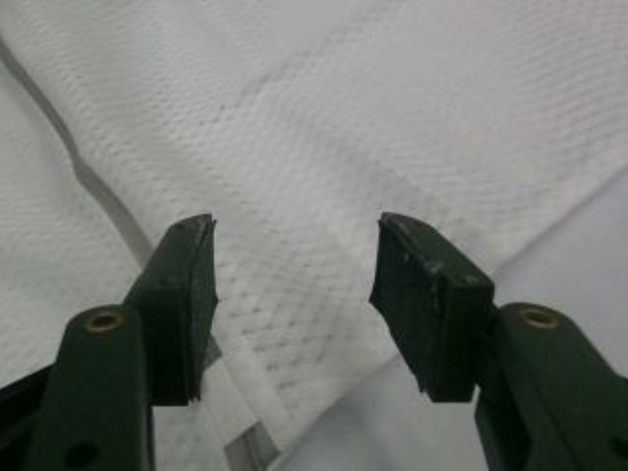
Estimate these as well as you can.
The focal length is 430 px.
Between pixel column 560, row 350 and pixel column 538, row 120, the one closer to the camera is pixel column 560, row 350.
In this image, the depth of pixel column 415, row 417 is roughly 13.3 centimetres.
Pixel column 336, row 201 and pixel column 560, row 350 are 11.7 centimetres apart.
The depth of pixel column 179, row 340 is 7.0 centimetres.
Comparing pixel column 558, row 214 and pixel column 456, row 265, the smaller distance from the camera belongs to pixel column 456, row 265.
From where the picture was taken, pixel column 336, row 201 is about 17.6 centimetres away.
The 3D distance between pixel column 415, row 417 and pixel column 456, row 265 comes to 7.1 centimetres.
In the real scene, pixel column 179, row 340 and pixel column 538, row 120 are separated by 18.1 centimetres, point to point.
